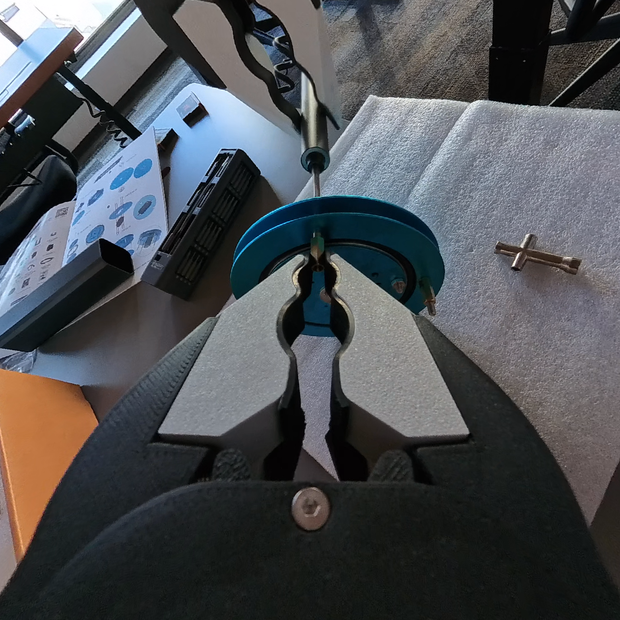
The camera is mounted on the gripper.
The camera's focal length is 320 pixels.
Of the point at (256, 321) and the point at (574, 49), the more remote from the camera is the point at (574, 49).
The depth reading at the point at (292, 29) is 16.1 centimetres.
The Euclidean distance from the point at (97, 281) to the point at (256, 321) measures 37.4 centimetres.
